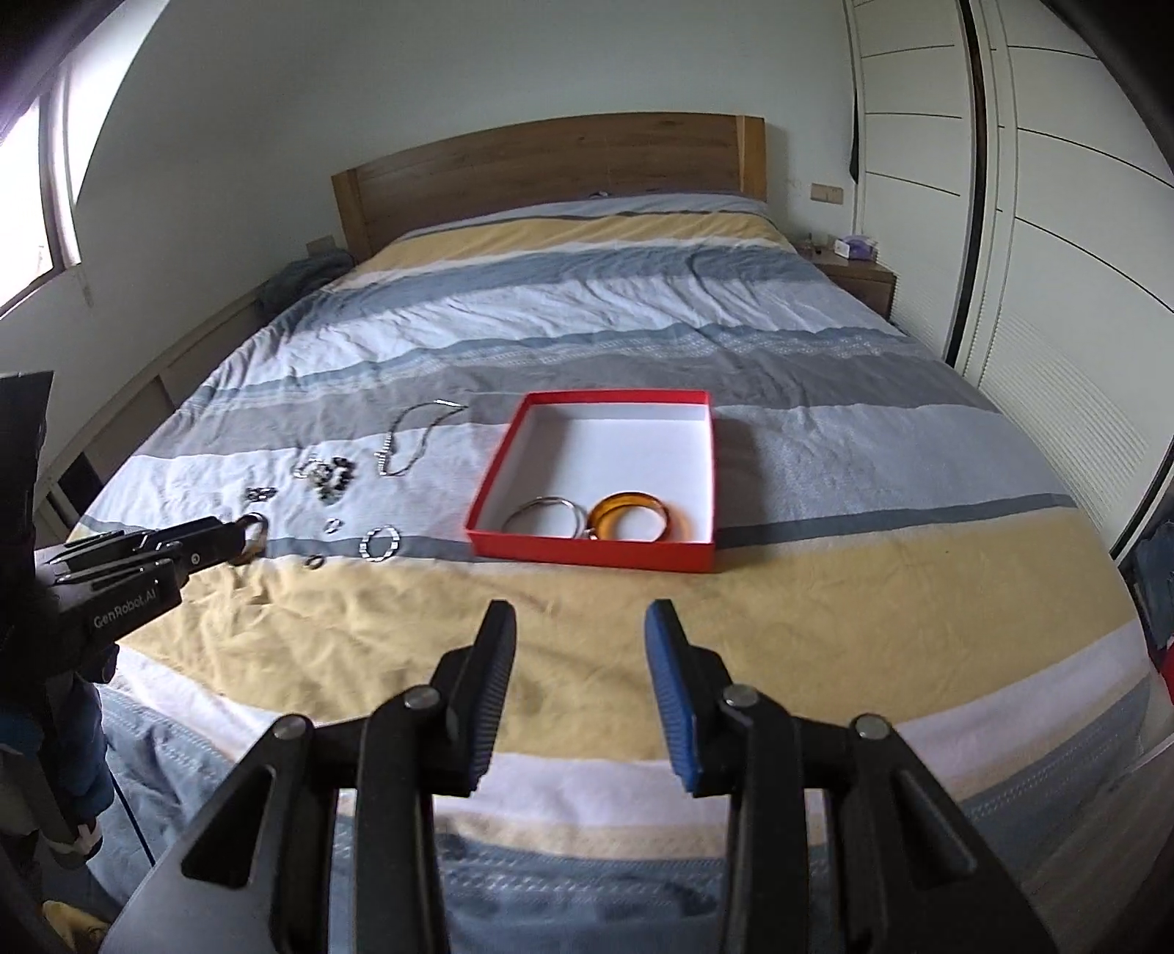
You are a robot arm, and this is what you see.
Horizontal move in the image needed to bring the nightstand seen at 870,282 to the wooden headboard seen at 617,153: left.
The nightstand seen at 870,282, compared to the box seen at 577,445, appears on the right side in the image.
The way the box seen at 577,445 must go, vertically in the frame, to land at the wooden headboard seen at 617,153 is up.
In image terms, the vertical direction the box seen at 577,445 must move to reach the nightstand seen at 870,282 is up.
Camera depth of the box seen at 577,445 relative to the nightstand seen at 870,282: closer.
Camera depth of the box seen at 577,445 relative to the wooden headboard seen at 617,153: closer.
